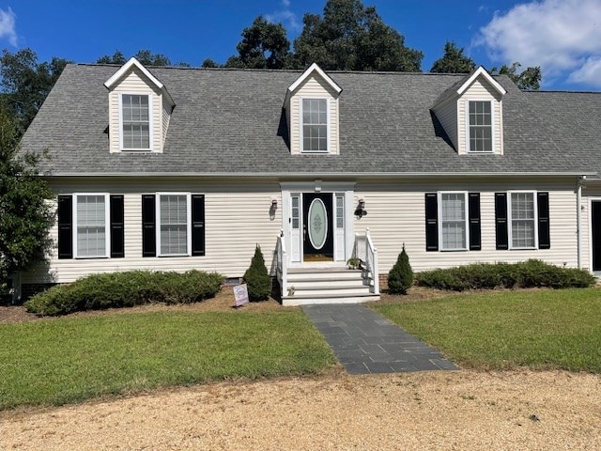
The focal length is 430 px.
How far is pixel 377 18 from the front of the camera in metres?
37.7

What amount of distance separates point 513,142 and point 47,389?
1368 cm

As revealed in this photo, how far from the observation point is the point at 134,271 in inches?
445

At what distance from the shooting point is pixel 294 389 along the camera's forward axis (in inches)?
194

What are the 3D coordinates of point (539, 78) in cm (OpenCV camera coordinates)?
(1513, -930, 2750)

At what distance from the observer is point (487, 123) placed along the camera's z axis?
1325cm

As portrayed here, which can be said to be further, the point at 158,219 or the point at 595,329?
the point at 158,219

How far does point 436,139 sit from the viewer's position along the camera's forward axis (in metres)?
13.6

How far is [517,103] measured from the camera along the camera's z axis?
15.2 meters

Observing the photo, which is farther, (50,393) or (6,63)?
(6,63)

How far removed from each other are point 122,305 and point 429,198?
28.6 feet

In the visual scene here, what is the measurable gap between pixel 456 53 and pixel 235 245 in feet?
87.7

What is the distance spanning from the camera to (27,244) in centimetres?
1019

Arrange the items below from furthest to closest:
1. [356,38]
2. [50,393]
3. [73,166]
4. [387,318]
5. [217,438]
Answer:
[356,38], [73,166], [387,318], [50,393], [217,438]

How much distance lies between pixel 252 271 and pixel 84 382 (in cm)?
581

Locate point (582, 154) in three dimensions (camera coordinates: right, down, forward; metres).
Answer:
(9.26, -2.33, 14.25)

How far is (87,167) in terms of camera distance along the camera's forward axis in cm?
1136

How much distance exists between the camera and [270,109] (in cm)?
1413

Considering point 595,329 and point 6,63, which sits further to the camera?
point 6,63

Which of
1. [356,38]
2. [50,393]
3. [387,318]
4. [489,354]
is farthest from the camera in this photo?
[356,38]

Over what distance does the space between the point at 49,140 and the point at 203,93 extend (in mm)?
4932

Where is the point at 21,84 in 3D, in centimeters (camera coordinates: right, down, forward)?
(-2681, -1356, 4169)

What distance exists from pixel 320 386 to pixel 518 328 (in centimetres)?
435
